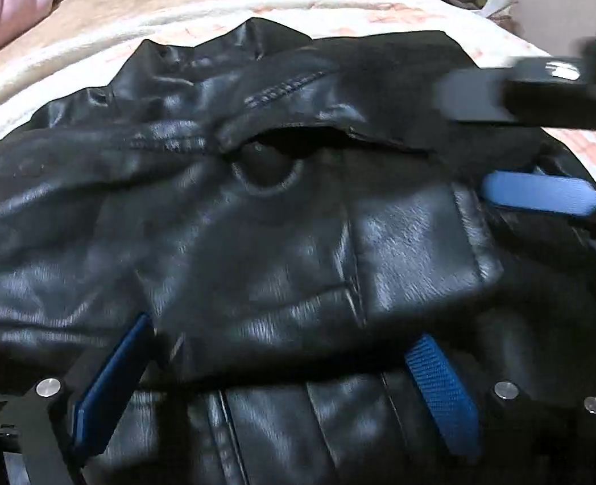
**Question:** Distance between the folded sleeve @ <322, 274> and the black leather jacket @ <219, 227> please
Measure in cm. Digits only.
**Answer:** 4.5

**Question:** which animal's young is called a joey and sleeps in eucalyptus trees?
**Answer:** Koala

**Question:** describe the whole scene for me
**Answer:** A shiny black leather-look garment is folded up and fills most of the view, lying on a pale cloth with a pinkish pattern. Black gripper fingers with blue pads reach in from the lower left and the right side. A bit of something pink shows in the top left corner.

**Question:** The black leather jacket @ <219, 227> — depth (cm)? Digits only.
**Answer:** 13.0

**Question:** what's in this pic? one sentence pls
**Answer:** A folded black leather-look garment on a light patterned cloth, with black and blue gripper fingers around it.

